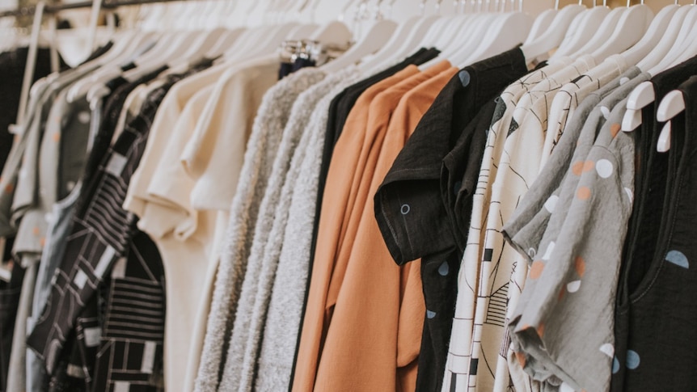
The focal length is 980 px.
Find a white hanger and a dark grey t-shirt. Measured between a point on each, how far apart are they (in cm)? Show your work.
White hanger: at (111, 67), depth ≈ 202.3 cm
Dark grey t-shirt: at (578, 256), depth ≈ 115.9 cm
Difference in the image plane ≈ 83.1 cm
Depth difference = 202.3 − 115.9 = 86.4 cm
Total distance = √(difference in the image plane² + depth difference²) = √(83.1² + 86.4²) = 119.9 cm
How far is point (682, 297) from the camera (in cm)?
113.6
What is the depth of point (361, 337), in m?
1.367
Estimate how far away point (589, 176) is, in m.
1.165
